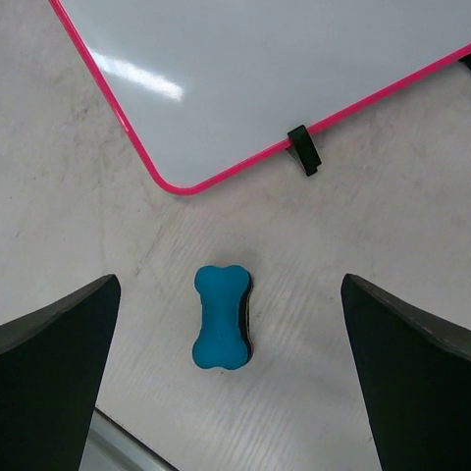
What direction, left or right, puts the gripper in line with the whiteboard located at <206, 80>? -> left
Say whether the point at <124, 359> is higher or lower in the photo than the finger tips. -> lower
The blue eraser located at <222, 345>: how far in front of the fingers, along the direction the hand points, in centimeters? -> 2.8 centimeters
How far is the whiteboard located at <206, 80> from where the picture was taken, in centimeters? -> 25.8 centimeters
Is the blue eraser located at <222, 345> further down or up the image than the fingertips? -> down
